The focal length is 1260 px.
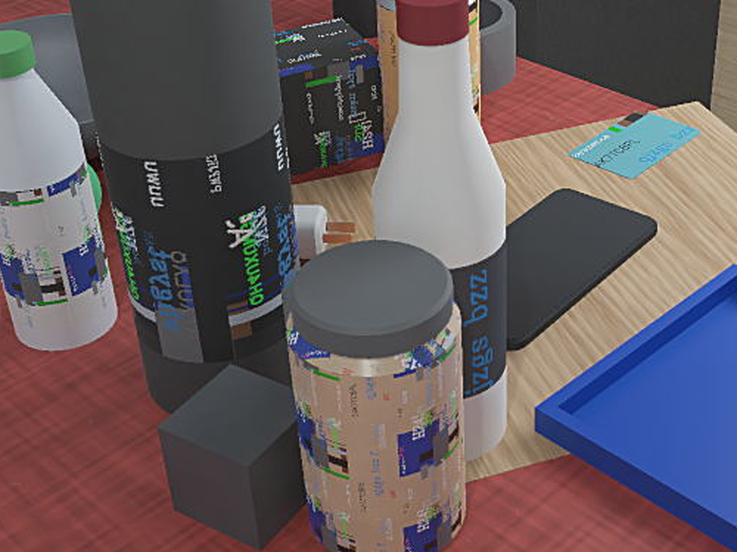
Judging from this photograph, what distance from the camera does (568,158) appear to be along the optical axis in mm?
857

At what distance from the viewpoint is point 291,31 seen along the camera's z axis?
875mm

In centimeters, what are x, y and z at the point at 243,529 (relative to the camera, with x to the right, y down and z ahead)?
(-5.6, 11.5, 57.6)

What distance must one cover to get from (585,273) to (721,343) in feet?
0.30

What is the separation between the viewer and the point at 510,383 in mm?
664

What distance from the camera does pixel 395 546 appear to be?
55.0 centimetres

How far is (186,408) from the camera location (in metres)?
0.58

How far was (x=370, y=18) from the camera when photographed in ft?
3.38

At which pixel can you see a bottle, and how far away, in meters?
[448,190], 0.535 meters

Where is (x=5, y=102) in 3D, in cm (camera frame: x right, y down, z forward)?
(-18.2, -8.7, 64.0)

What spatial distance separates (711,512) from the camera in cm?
55.8

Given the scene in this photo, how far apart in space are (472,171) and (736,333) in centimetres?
22.6

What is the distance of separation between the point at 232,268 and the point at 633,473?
0.21 m

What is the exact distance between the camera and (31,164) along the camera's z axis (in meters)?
0.65

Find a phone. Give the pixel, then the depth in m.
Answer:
[563,258], 0.742 m

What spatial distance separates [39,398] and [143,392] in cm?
5.6
